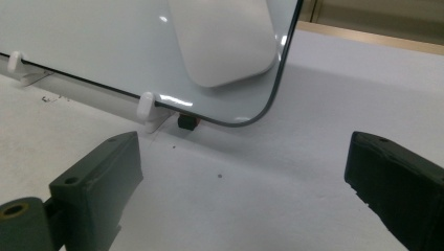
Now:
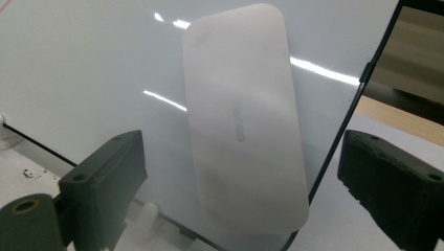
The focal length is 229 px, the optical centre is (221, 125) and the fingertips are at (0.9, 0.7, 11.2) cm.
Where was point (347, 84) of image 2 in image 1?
out of view
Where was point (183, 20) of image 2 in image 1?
out of view
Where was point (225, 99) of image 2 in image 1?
out of view
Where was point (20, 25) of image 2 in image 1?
out of view
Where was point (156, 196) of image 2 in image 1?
[151, 87]
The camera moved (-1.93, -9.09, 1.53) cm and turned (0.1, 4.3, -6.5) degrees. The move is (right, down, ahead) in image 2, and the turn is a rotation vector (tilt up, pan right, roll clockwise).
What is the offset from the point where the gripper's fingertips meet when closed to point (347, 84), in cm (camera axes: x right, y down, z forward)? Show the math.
In image 1: out of view, so can't triangulate
Depth ≈ 13.7 cm
Right of the camera = (x - centre x) * depth / focal length = (347 - 221) * 13.7 / 229 = 7.5 cm
Down from the camera = (y - centre y) * depth / focal length = (84 - 125) * 13.7 / 229 = -2.5 cm
From the fingertips = (right, down, depth) - fingertips = (7.5, -2.5, 13.7) - (0.9, 0.7, 11.2) = (6.6, -3.2, 2.5) cm
If I closed now, would that point be between the fingertips? no
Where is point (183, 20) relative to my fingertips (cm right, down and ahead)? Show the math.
In image 1: out of view, so can't triangulate
Depth ≈ 16.3 cm
Right of the camera = (x - centre x) * depth / focal length = (183 - 221) * 16.3 / 229 = -2.7 cm
Down from the camera = (y - centre y) * depth / focal length = (20 - 125) * 16.3 / 229 = -7.5 cm
From the fingertips = (right, down, depth) - fingertips = (-2.7, -7.5, 16.3) - (0.9, 0.7, 11.2) = (-3.6, -8.2, 5.1) cm
If I closed now, would that point be between the fingertips? no
